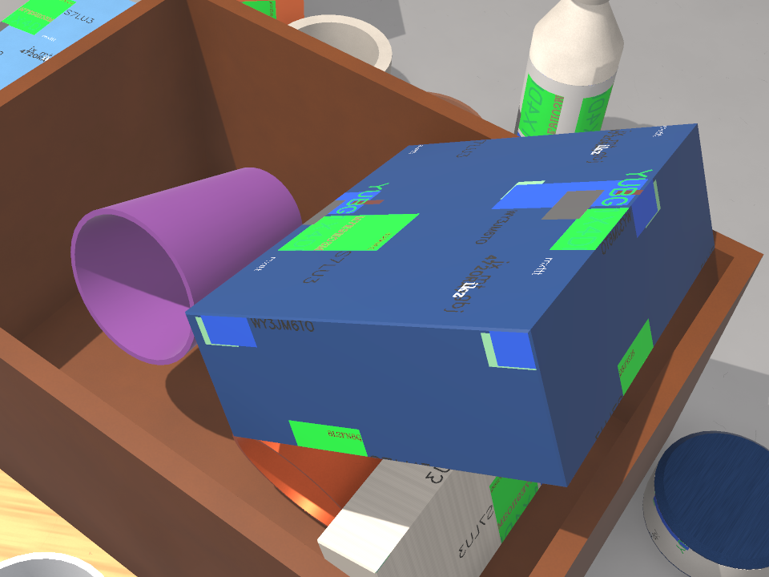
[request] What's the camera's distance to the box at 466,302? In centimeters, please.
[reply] The camera sees the box at 466,302 at a depth of 34.1 centimetres.
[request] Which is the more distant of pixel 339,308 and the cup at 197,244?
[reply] Between pixel 339,308 and the cup at 197,244, the greater distance from the camera belongs to the cup at 197,244.
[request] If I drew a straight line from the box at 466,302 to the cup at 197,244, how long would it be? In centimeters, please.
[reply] The direct distance between the box at 466,302 and the cup at 197,244 works out to 19.2 centimetres.
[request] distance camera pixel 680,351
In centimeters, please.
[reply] The range from the camera to pixel 680,351 is 42.8 centimetres.
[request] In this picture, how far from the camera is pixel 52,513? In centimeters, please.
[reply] Measured from the camera, pixel 52,513 is 54.9 centimetres away.
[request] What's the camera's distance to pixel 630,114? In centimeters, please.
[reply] Looking through the camera, pixel 630,114 is about 79.5 centimetres away.
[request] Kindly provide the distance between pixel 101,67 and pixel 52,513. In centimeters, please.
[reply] The Euclidean distance from pixel 101,67 to pixel 52,513 measures 25.8 centimetres.
